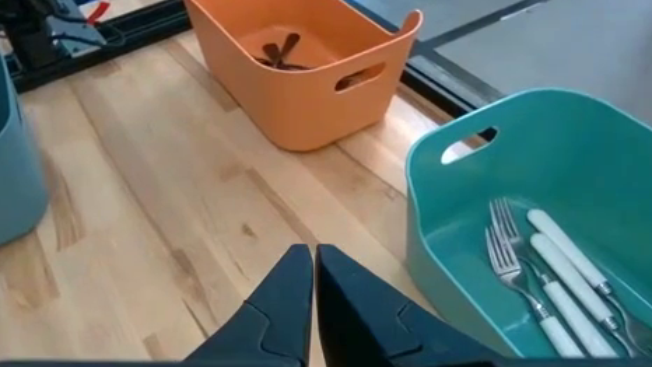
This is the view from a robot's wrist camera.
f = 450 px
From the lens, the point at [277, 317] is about 2.7 inches away.
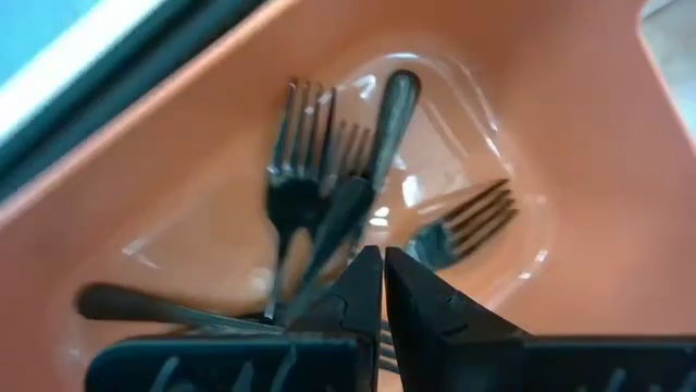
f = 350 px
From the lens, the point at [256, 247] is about 6.8 inches away.
